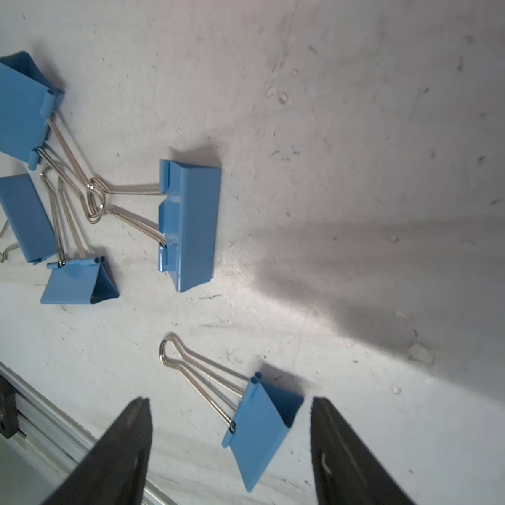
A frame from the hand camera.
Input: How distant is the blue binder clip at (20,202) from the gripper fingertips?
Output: About 17.0 cm straight-line.
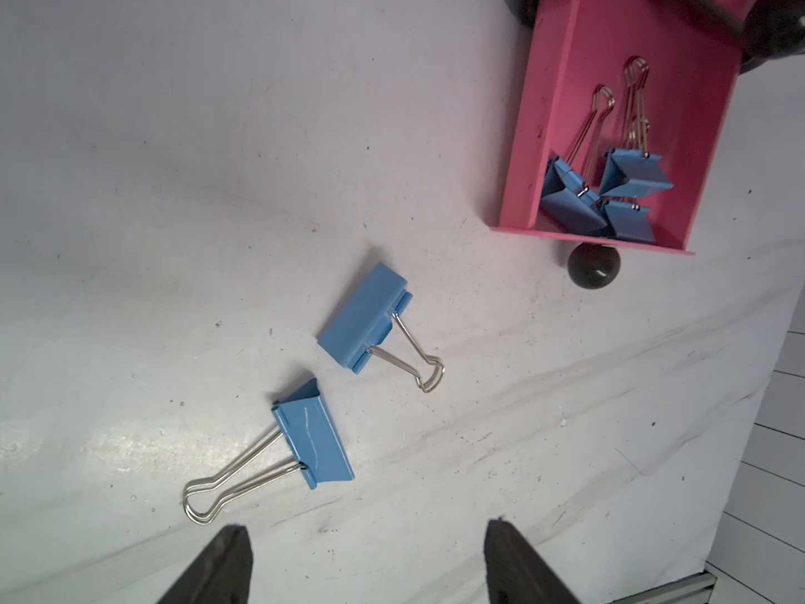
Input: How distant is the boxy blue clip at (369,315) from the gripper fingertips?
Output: About 11.0 cm straight-line.
